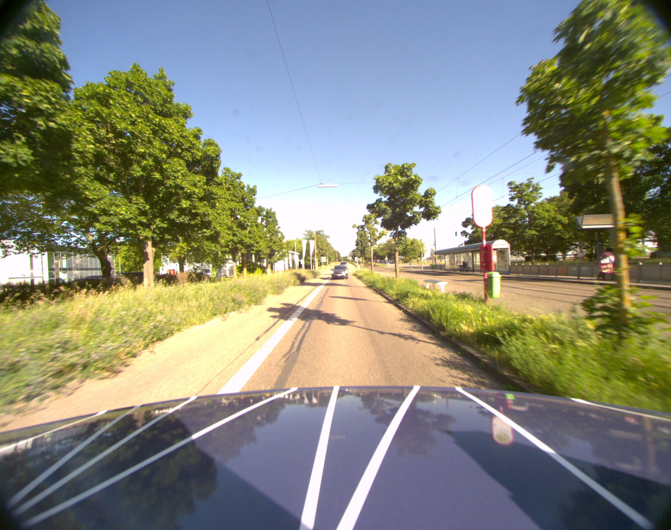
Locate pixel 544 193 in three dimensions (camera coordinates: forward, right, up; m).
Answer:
(33.64, 29.64, 10.07)

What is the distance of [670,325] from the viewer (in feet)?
18.7

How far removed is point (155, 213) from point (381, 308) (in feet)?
44.7

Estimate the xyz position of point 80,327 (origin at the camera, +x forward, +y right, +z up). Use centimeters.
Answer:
(435, -465, -115)

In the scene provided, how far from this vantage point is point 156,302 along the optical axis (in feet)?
20.5

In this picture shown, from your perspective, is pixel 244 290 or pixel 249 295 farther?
pixel 244 290

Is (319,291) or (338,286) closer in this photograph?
(319,291)

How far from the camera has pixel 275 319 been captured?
7543 mm

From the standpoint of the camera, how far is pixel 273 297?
41.3 ft

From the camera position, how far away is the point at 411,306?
7792 millimetres

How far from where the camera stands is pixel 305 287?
18731mm

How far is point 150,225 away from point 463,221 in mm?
51516

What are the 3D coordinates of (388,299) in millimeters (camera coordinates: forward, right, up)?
(10373, 2320, -1519)

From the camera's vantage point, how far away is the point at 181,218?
46.2ft

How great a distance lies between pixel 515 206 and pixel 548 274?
23.7 m

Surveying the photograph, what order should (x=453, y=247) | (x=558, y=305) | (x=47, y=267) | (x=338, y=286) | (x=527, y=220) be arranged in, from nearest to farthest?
(x=558, y=305)
(x=338, y=286)
(x=453, y=247)
(x=527, y=220)
(x=47, y=267)

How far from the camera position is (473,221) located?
21.8 feet

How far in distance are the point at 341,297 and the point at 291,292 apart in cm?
421

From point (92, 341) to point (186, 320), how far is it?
2.10 meters

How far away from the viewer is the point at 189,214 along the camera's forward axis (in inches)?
543

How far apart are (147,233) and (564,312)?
1738 centimetres

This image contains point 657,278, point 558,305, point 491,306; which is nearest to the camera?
point 491,306

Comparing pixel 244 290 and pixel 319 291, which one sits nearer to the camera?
pixel 244 290
